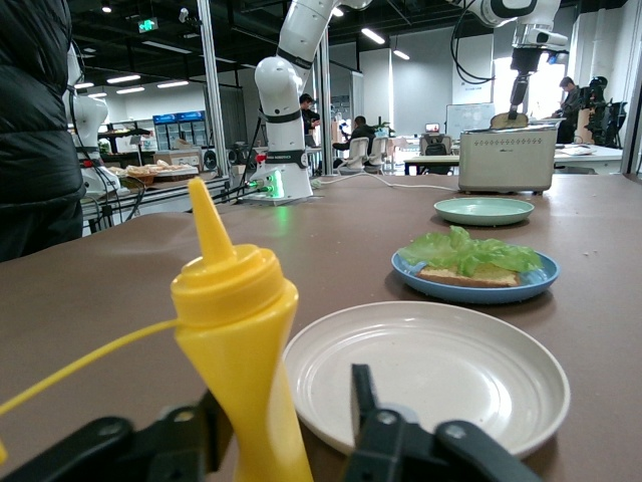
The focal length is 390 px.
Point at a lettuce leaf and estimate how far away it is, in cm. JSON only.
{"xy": [439, 250], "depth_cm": 50.7}
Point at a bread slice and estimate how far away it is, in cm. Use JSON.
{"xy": [489, 276], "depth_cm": 44.7}
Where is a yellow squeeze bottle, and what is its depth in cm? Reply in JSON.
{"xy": [235, 300], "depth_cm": 11.6}
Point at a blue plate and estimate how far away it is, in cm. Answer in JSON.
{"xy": [536, 281], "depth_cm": 43.5}
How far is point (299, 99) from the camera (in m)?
1.211
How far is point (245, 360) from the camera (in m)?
0.120
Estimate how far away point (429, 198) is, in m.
1.095
